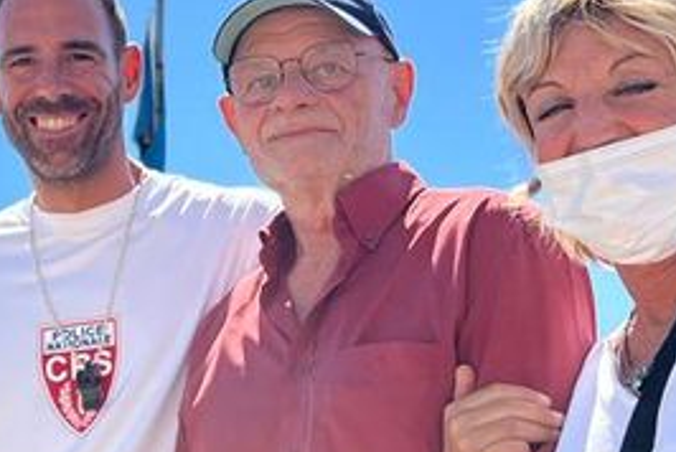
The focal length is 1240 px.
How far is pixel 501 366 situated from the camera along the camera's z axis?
2.22 metres

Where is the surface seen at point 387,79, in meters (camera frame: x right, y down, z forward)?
(0.11, -0.31, 2.70)

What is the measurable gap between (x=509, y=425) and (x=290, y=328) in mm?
525

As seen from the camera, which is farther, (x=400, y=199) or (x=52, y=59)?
(x=52, y=59)

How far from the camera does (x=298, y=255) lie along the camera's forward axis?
2.65 metres

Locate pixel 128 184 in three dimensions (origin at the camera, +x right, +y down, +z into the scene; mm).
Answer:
(-542, -109, 3186)

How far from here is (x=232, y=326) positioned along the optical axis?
262 cm

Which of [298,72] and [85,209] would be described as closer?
[298,72]

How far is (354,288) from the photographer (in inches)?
96.3

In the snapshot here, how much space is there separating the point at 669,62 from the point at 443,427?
73 centimetres

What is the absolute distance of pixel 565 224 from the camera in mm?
2072

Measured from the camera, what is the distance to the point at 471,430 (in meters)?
2.12

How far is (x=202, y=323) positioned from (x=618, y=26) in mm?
1239

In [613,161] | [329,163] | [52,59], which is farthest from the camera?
[52,59]

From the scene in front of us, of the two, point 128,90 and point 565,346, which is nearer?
point 565,346

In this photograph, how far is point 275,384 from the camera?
7.84ft

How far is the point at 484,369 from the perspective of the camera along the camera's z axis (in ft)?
7.31

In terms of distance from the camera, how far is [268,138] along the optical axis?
8.45ft

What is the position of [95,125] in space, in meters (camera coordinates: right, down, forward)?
(-0.61, -0.25, 3.09)

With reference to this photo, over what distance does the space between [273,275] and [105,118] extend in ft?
2.56

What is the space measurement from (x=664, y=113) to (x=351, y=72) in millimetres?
776

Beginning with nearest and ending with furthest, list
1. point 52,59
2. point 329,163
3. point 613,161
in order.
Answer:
1. point 613,161
2. point 329,163
3. point 52,59

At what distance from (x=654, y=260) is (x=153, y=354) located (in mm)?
1220
